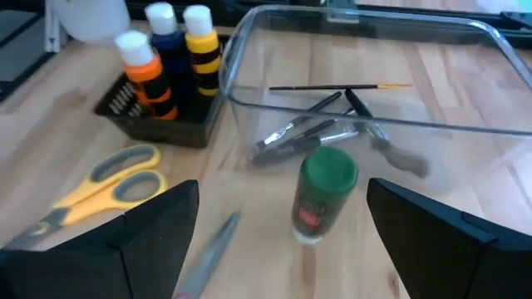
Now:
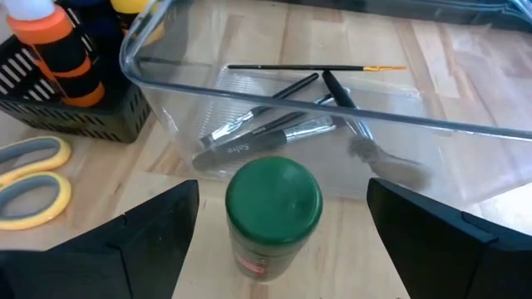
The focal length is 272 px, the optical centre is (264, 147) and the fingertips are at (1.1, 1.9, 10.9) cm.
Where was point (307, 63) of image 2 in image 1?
[331, 83]
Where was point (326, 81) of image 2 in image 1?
[348, 98]
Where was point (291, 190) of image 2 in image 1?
[340, 166]
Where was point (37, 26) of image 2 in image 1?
[142, 70]
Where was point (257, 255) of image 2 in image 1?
[320, 205]
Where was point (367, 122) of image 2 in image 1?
[384, 126]
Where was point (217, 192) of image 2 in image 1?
[270, 182]
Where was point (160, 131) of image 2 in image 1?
[223, 139]
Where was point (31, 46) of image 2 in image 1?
[136, 83]
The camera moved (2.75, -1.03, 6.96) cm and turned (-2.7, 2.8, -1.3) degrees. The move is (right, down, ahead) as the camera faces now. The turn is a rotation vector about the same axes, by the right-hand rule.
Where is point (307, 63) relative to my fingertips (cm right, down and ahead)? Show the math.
Match in image 1: (331, 83)
Lens distortion: small, but the point shifts too little to triangulate reliably
Estimated depth ~ 29.0 cm
Right of the camera = (x - centre x) * depth / focal length = (307 - 264) * 29.0 / 272 = 4.6 cm
Down from the camera = (y - centre y) * depth / focal length = (63 - 147) * 29.0 / 272 = -9.0 cm
From the fingertips = (right, down, depth) - fingertips = (4.6, -9.0, 29.0) - (1.1, 1.9, 10.9) = (3.5, -10.9, 18.1) cm
Between the fingers? no
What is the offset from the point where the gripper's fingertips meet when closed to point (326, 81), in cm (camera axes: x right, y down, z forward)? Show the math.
Match in image 1: (348, 98)
Lens distortion: small
With the camera's turn undone = (348, 98) rotated by (2.7, -2.8, 1.3) degrees = (336, 87)
Parallax in x = 336 - 326 = 10 px
Pixels from centre = 336 - 264 = 72 px
Depth = (focal length * move right - pixels from centre * move ahead) / parallax = (272 * 2.75 - 72 * 6.96) / 10 = (748 - 501.12) / 10 = 246.88 / 10 = 24.7 cm
Right of the camera = (x - centre x) * depth / focal length = (326 - 264) * 24.7 / 272 = 5.6 cm
Down from the camera = (y - centre y) * depth / focal length = (81 - 147) * 24.7 / 272 = -6.0 cm
From the fingertips = (right, down, depth) - fingertips = (5.6, -6.0, 24.7) - (1.1, 1.9, 10.9) = (4.5, -7.9, 13.8) cm
Between the fingers? no
